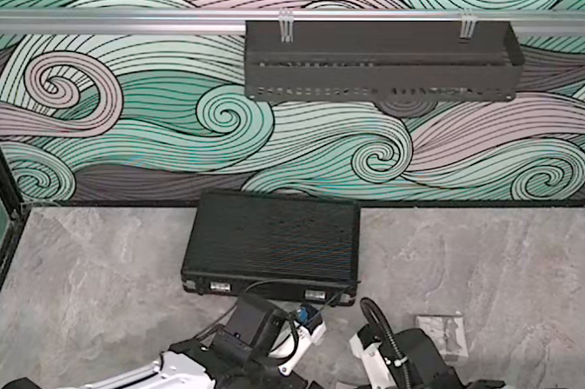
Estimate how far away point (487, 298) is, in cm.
109.2
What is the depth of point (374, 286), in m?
1.119
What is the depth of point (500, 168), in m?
1.226
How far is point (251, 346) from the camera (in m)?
0.731
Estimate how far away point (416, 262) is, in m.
1.149
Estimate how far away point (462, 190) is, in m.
1.258
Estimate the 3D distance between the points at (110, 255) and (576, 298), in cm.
83.3
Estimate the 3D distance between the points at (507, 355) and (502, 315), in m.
0.086
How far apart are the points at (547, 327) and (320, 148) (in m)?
0.511
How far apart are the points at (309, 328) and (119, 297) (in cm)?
42.6
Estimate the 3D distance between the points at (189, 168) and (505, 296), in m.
0.627
